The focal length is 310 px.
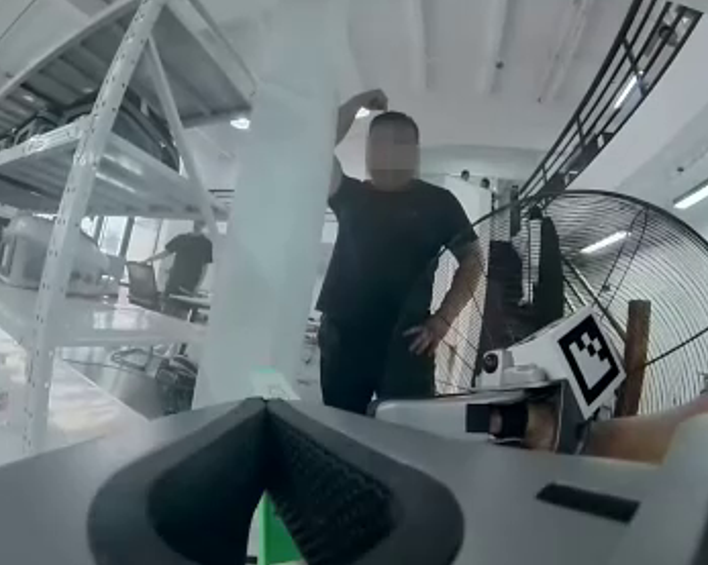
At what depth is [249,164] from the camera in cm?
83.0

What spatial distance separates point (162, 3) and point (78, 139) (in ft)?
1.31

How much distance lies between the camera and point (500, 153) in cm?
635.6

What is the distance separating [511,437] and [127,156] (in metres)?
0.81

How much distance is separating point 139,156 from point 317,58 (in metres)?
0.66

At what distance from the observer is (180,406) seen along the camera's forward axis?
1.96 m

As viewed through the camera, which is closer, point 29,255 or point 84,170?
point 84,170

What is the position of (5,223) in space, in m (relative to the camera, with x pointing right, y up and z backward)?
(-1.413, 0.209, -0.730)

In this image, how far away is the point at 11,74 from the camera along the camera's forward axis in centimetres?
147.5

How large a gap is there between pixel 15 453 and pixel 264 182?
103.7 cm

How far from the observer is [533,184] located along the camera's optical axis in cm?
546.7

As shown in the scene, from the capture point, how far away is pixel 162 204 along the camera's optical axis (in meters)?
0.98

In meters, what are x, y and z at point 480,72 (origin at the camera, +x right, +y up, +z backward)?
(2.750, 3.994, -5.424)

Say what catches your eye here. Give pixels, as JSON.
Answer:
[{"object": "green-and-white package", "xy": [272, 559]}]

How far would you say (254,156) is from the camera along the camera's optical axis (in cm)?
83.1

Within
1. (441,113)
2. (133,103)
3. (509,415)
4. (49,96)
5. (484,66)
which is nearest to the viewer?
(509,415)

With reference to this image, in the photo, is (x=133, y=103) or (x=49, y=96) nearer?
(x=133, y=103)

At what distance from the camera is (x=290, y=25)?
87.7 centimetres
